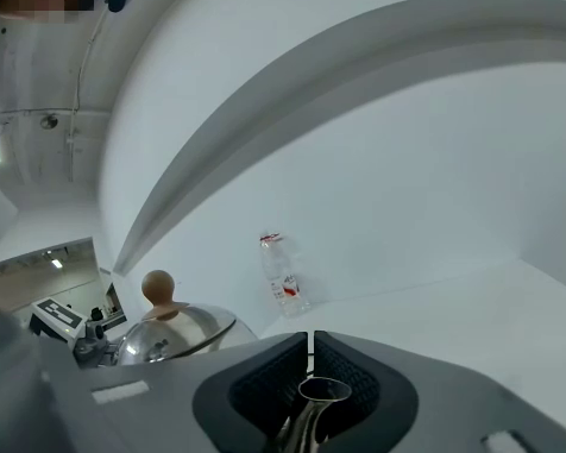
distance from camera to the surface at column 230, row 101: 50 centimetres
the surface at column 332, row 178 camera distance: 52 centimetres
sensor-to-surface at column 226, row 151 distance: 74 centimetres
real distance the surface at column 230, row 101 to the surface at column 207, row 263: 74 centimetres
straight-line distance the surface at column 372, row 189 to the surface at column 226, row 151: 60 centimetres
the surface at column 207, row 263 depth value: 92 centimetres
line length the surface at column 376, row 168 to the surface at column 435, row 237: 25 centimetres
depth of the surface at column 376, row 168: 45 centimetres
